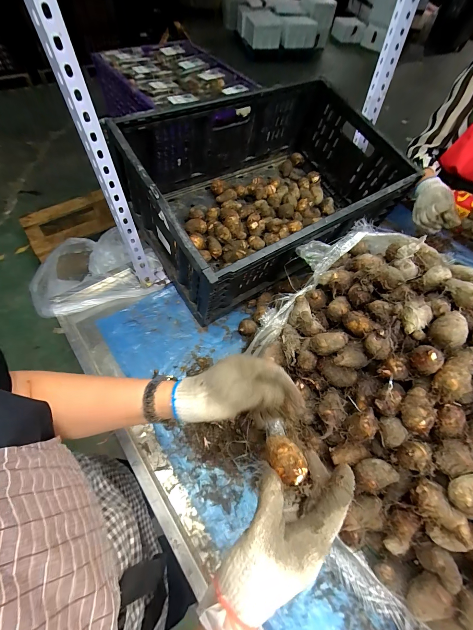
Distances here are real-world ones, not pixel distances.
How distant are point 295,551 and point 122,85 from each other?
151.2 cm

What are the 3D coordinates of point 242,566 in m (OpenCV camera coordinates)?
(0.005, 0.225, 0.241)

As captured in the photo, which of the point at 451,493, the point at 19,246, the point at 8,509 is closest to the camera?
the point at 8,509

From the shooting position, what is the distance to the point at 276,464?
0.282 m

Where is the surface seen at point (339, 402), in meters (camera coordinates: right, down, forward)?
(0.150, 0.128, 0.392)

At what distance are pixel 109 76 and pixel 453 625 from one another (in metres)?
1.830

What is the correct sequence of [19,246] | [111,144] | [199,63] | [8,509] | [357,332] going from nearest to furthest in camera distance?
[8,509]
[357,332]
[111,144]
[199,63]
[19,246]

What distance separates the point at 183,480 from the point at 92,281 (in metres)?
0.504

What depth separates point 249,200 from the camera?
2.630ft

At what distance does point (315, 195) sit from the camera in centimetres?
80.9

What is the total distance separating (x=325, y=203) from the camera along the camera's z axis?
815mm

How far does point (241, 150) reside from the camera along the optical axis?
2.552 feet

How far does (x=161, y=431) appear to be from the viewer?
515 millimetres

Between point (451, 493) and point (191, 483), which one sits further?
point (191, 483)

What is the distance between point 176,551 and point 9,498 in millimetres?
323

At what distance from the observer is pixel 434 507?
0.305 m

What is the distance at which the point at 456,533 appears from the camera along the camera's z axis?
290mm

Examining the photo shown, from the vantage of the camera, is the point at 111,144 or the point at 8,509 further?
the point at 111,144

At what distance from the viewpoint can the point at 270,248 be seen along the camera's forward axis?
478 mm

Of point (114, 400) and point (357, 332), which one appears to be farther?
point (357, 332)

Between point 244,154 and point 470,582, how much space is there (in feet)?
3.106

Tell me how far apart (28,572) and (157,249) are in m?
0.617

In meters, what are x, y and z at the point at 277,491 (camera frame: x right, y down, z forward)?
(0.041, 0.176, 0.268)
